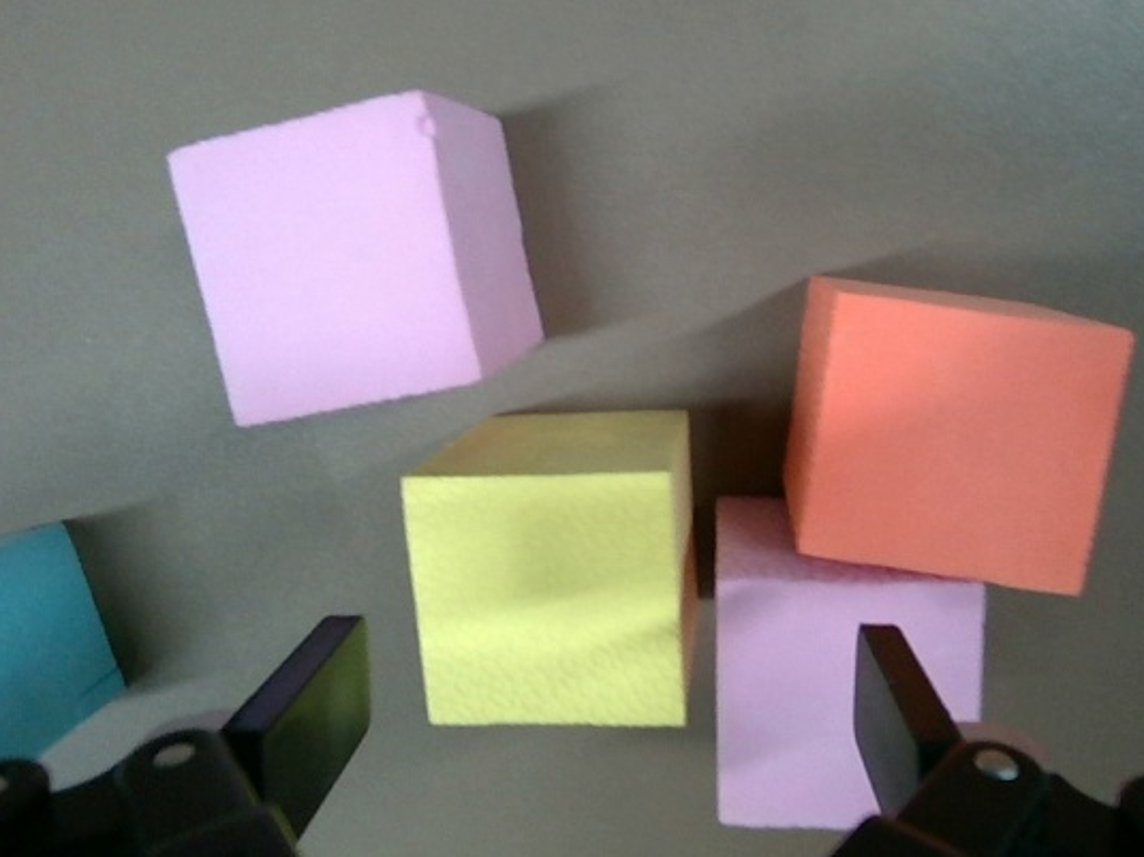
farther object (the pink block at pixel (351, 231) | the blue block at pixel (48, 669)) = the blue block
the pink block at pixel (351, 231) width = 0.080 metres
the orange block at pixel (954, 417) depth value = 0.177 metres
